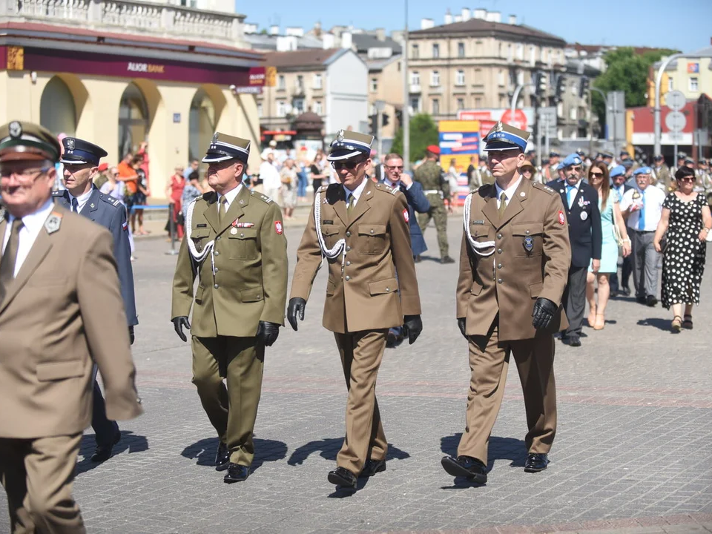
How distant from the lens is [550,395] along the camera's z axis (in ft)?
23.0

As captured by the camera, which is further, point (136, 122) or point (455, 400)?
point (136, 122)

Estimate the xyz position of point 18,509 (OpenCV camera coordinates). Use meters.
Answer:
(-1.27, 0.91, 4.56)

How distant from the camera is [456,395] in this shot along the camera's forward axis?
31.2 feet

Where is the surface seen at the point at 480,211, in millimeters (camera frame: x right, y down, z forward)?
(717, -319, 7012)

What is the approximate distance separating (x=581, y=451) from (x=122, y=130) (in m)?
30.9

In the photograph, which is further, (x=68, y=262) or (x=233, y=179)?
(x=233, y=179)

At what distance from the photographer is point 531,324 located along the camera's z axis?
6814 millimetres

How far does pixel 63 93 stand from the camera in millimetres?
34517

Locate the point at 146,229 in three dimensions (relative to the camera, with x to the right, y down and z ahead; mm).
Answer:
(-4902, -876, 28395)

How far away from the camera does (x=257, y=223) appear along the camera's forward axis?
6.91 meters

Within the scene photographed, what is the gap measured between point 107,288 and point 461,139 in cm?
4052

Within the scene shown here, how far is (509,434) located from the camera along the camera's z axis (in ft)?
26.4

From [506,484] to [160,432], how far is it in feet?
8.60

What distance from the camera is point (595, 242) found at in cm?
1236

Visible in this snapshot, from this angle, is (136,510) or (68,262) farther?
(136,510)

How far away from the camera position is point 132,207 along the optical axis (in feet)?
83.8

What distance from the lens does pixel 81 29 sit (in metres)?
34.1

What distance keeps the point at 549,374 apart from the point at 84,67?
2924 centimetres

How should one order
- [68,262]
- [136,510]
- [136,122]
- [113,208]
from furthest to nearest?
[136,122]
[113,208]
[136,510]
[68,262]

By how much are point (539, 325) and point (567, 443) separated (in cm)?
140

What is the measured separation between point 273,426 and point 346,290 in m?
1.87

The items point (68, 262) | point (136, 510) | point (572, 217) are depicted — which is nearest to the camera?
point (68, 262)
